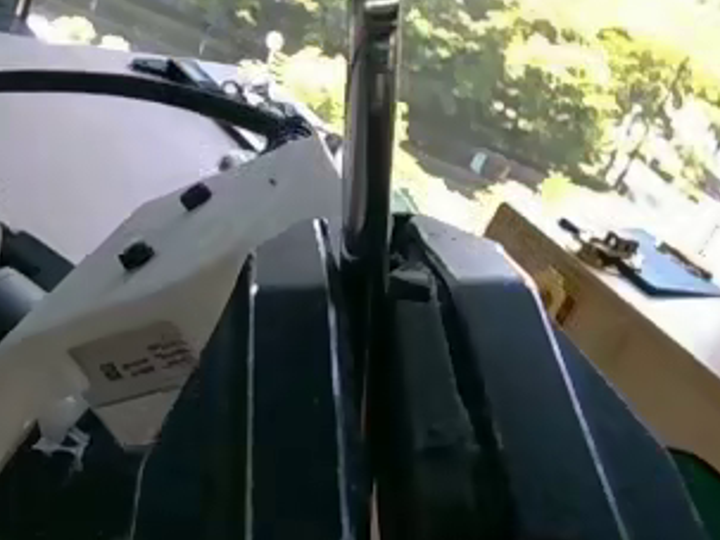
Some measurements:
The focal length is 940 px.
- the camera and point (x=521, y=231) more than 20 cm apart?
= Yes.
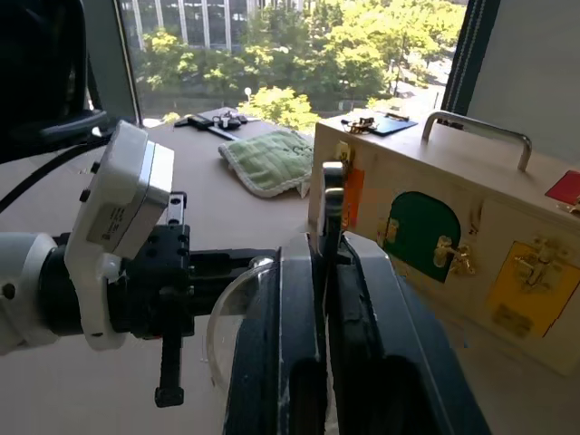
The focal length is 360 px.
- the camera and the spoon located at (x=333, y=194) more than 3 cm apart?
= Yes.
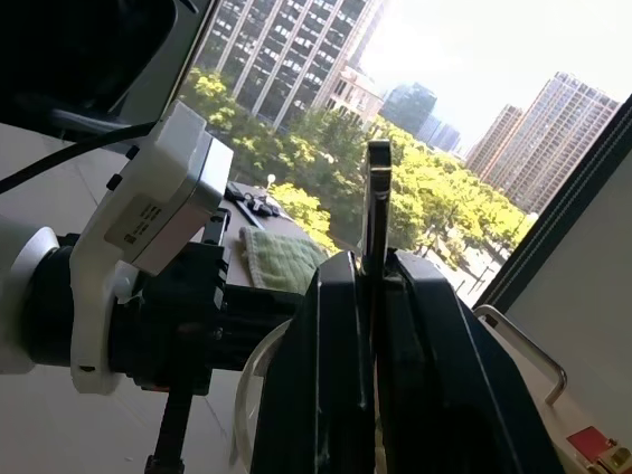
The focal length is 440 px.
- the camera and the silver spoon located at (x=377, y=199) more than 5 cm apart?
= Yes.
